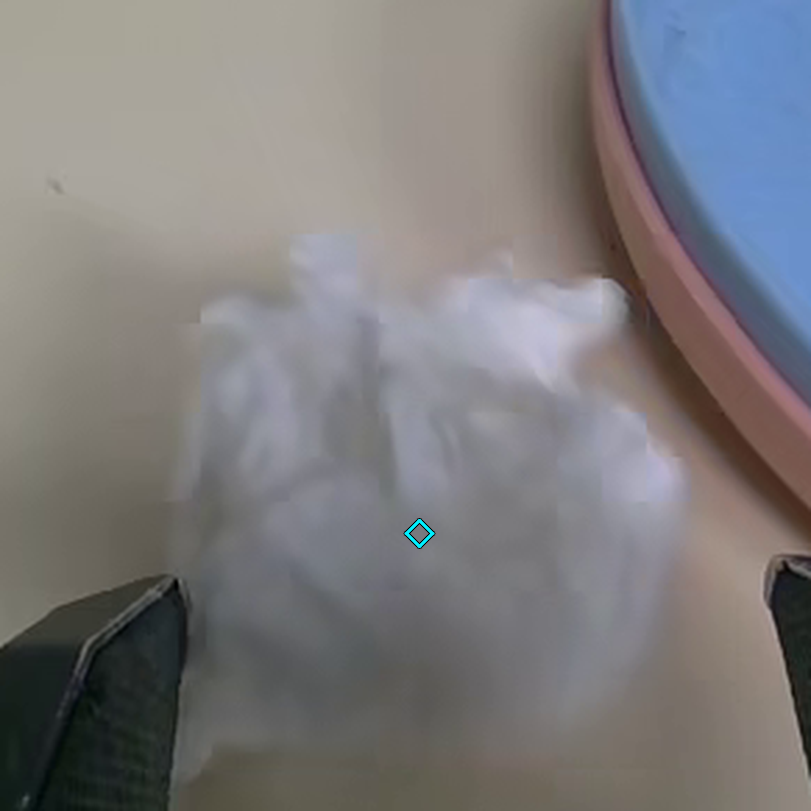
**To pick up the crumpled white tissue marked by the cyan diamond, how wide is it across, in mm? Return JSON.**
{"result_mm": 50}

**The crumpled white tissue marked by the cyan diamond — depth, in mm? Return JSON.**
{"result_mm": 100}

